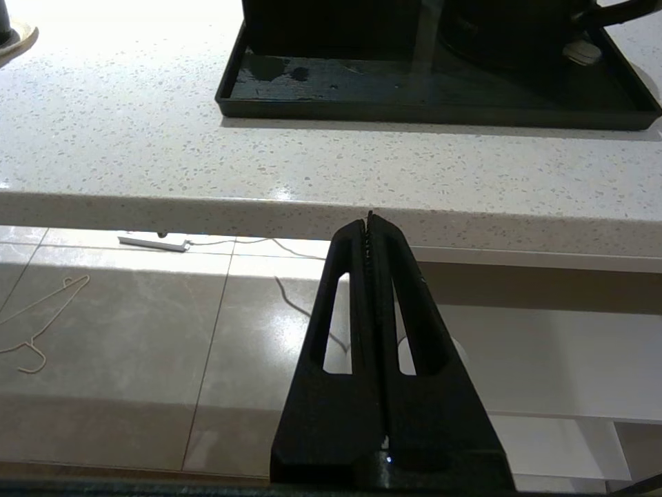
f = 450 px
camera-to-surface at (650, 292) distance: 716 mm
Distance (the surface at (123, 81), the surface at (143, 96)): 30 mm
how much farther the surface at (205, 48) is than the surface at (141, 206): 90 mm
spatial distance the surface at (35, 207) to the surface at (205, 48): 189 mm
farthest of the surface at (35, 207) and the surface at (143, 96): The surface at (143, 96)
